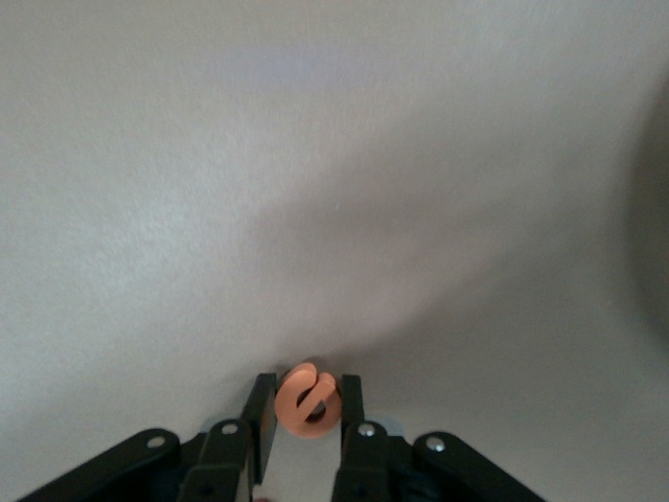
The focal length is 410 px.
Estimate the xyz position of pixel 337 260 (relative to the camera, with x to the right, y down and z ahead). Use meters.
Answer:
(0.000, 0.003, 0.161)

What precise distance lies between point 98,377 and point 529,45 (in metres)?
0.216

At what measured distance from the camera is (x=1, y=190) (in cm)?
16.0

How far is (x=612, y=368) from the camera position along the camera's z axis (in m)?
0.164

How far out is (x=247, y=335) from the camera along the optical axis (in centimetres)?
16.5

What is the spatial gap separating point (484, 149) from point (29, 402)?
21.4 centimetres

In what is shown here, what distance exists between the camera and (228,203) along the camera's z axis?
15.9 centimetres

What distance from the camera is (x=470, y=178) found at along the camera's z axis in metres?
0.157

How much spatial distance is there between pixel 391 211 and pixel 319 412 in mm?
84

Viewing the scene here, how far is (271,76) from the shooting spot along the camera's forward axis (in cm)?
15.3

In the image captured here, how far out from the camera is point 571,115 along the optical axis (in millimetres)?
153

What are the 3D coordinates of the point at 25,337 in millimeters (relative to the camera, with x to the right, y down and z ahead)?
(-130, 35, 167)

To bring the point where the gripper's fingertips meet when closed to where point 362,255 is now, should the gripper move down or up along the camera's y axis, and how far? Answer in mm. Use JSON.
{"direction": "up", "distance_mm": 59}

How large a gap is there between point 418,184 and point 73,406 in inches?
6.70

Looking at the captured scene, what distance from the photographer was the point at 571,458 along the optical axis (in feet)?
0.555

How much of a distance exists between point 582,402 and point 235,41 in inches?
7.88

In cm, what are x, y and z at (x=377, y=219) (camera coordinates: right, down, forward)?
(1.6, -1.3, 15.9)

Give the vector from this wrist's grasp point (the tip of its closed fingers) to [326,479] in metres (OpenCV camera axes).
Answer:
(0.006, 0.037, 0.008)

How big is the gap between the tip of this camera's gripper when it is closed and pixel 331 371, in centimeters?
1.4

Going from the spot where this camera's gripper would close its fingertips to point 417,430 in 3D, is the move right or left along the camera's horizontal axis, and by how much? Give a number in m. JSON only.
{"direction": "right", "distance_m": 0.045}

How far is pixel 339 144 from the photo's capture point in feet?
0.511

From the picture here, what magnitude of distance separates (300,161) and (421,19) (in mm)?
70
